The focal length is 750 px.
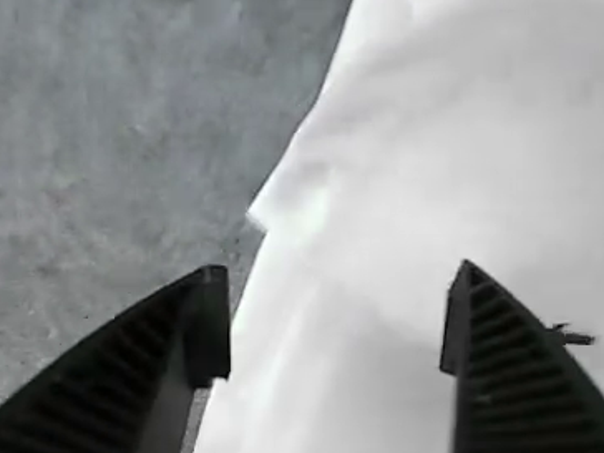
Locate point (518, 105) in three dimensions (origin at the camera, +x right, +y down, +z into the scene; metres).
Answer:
(0.045, -0.025, 0.157)

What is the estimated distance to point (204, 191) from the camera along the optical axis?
16.7 centimetres

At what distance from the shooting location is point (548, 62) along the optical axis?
0.152 metres

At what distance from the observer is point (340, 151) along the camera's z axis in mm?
162

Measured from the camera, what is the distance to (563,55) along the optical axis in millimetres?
151

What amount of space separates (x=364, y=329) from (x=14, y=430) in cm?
10.9

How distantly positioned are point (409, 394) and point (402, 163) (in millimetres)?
66

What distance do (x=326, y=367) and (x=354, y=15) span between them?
9.1cm

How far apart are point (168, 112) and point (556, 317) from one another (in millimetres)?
102

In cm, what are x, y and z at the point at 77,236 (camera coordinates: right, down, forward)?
(-5.2, 0.2, 17.3)

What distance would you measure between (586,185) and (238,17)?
3.28 inches

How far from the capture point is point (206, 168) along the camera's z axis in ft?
0.537

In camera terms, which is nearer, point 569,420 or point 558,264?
point 569,420

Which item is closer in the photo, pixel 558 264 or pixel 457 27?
pixel 457 27

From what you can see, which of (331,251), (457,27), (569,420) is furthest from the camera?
(331,251)

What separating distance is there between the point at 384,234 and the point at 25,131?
8.2cm

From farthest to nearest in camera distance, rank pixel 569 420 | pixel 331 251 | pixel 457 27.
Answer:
pixel 331 251, pixel 457 27, pixel 569 420

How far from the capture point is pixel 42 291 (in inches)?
7.13

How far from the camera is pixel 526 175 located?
0.166 meters

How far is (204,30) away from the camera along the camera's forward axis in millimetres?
146

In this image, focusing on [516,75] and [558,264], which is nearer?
[516,75]

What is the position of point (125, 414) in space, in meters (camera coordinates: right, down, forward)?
(-0.022, 0.023, 0.095)

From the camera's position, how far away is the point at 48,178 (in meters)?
0.164
